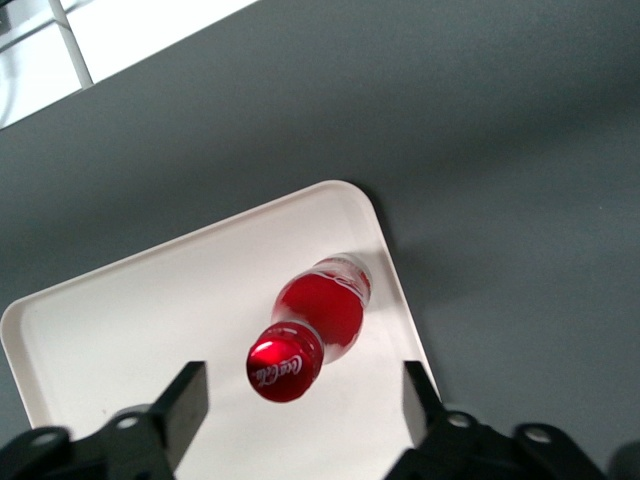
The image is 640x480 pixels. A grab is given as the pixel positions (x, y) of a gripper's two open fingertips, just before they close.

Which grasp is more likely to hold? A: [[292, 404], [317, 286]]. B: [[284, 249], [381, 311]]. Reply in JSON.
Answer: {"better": "A", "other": "misses"}

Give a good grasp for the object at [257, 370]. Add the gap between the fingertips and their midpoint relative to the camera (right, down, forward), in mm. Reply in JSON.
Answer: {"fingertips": [[247, 314], [343, 373]], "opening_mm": 51, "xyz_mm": [-13, 47, 174]}

